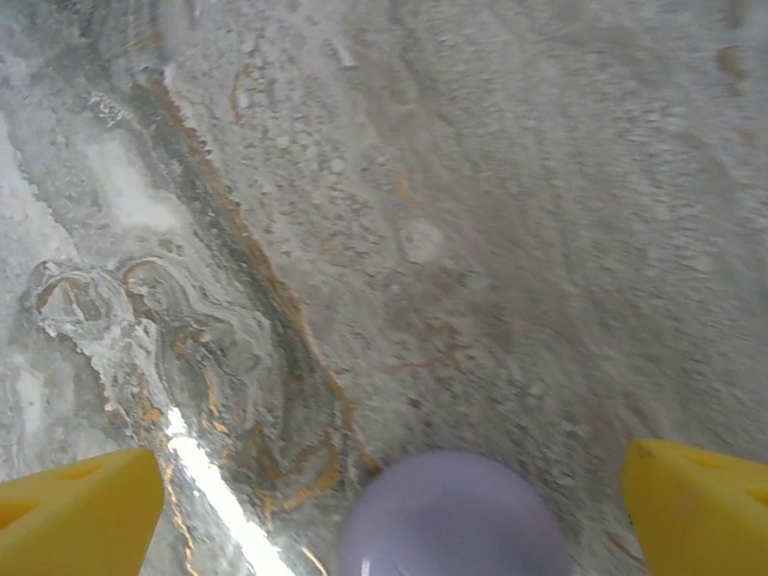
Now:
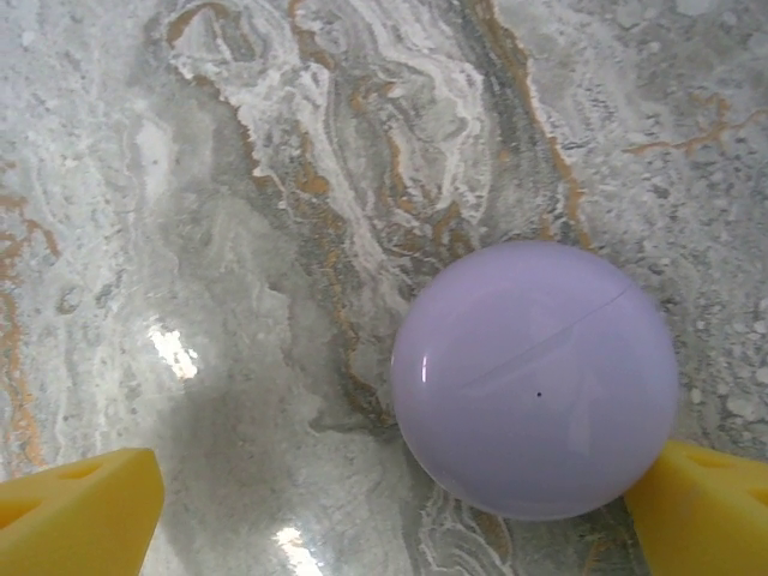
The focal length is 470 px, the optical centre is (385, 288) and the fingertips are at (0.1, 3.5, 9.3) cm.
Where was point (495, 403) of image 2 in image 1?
out of view
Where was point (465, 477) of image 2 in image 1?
out of view
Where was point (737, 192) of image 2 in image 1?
[475, 400]
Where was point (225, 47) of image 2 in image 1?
[78, 310]
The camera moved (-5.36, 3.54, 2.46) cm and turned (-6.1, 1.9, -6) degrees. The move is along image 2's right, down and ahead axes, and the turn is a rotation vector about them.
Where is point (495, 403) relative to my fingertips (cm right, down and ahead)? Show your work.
In image 1: out of view, so can't triangulate
Depth by eye: about 7.6 cm
Right of the camera = (x - centre x) * depth / focal length = (495 - 385) * 7.6 / 470 = 1.8 cm
Down from the camera = (y - centre y) * depth / focal length = (403 - 288) * 7.6 / 470 = 1.9 cm
From the fingertips = (right, down, depth) - fingertips = (1.8, 1.9, 7.6) - (0.1, 3.5, 9.3) = (1.7, -1.6, -1.7) cm
Would closing now pinch that exact spot? no
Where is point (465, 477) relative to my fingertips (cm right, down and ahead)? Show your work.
In image 1: out of view, so can't triangulate
Depth by eye: about 7.9 cm
Right of the camera = (x - centre x) * depth / focal length = (465 - 385) * 7.9 / 470 = 1.3 cm
Down from the camera = (y - centre y) * depth / focal length = (477 - 288) * 7.9 / 470 = 3.2 cm
From the fingertips = (right, down, depth) - fingertips = (1.3, 3.2, 7.9) - (0.1, 3.5, 9.3) = (1.2, -0.3, -1.4) cm
Would closing now pinch that exact spot? yes
